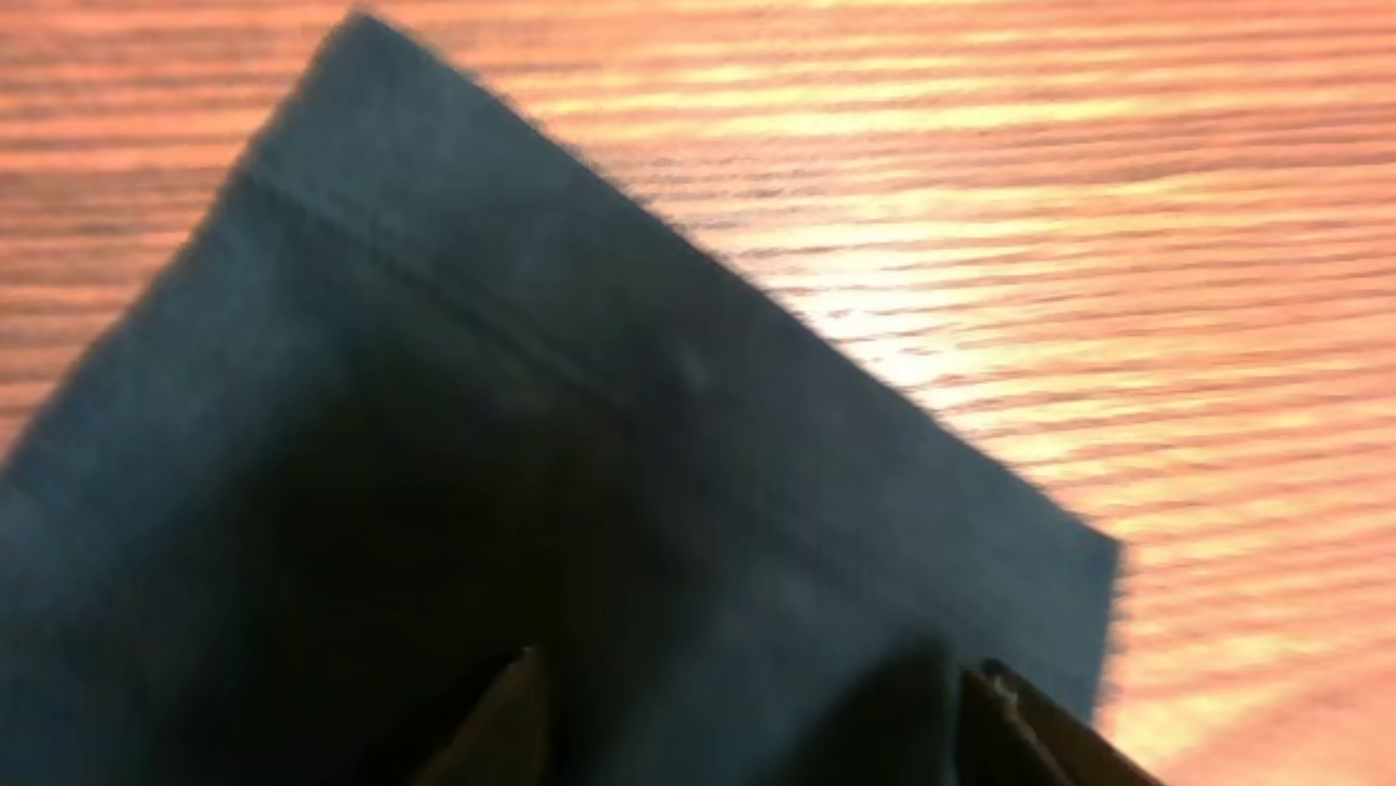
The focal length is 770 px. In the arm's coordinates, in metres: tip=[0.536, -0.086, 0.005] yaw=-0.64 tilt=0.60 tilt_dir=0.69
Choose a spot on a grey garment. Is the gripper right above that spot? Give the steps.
Grey garment: pixel (448, 431)
Where the gripper would land: (739, 674)
Gap right in the picture ≈ -0.039 m
Gap up in the picture ≈ 0.032 m
Picture right, in the arm's axes = (cos(yaw), sin(yaw)) = (cos(-0.64), sin(-0.64)) = (0.802, -0.597)
Picture up, in the arm's axes = (-sin(yaw), cos(yaw)) = (0.597, 0.802)
Move = gap right · picture right + gap up · picture up = -0.039 · (0.802, -0.597) + 0.032 · (0.597, 0.802) = (-0.012, 0.049) m
Target = tip + move = (0.536, -0.086) + (-0.012, 0.049) = (0.524, -0.037) m
Distance to move = √((-0.012)² + 0.049²) = 0.050 m
Lined up (within 0.02 m)? 0.050 ≥ 0.02, so no
